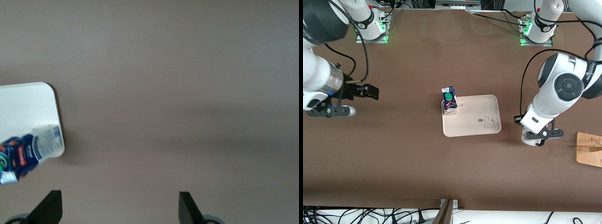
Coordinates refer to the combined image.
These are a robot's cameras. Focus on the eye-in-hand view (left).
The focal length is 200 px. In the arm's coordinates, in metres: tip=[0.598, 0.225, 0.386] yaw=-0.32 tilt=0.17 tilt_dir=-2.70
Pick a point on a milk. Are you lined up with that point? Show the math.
Milk: pixel (21, 154)
Going straight down, the gripper lands at: (147, 112)
Gap right in the image ~ -0.258 m
Gap up in the image ~ -0.061 m
Image right, in the arm's axes = (cos(yaw), sin(yaw)) = (cos(-0.32), sin(-0.32)) = (0.949, -0.315)
Image up, in the arm's axes = (-sin(yaw), cos(yaw)) = (0.315, 0.949)
Move = gap right * image right + gap up * image up = -0.258 * (0.949, -0.315) + (-0.061) * (0.315, 0.949) = (-0.264, 0.023) m
Target = tip + move = (0.598, 0.225) + (-0.264, 0.023) = (0.334, 0.248) m
Distance to move = sqrt((-0.264)**2 + 0.023**2) = 0.265 m
Lined up (within 0.02 m)? 0.265 >= 0.02, so no
